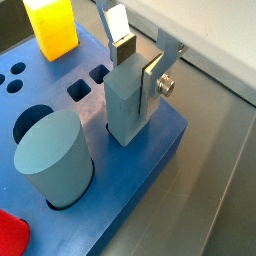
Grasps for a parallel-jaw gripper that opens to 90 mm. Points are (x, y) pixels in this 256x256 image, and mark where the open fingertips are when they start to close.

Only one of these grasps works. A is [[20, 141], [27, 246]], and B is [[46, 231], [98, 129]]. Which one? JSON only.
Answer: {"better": "B", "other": "slips"}

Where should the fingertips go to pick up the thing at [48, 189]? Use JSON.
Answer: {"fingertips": [[49, 233], [89, 123]]}

